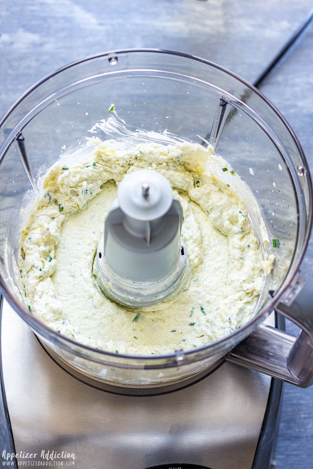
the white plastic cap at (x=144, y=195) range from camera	446 mm
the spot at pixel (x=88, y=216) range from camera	552 mm
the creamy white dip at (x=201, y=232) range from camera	548 mm
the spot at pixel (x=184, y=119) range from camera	568 mm
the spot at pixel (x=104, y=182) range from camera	562 mm
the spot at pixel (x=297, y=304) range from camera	440 mm
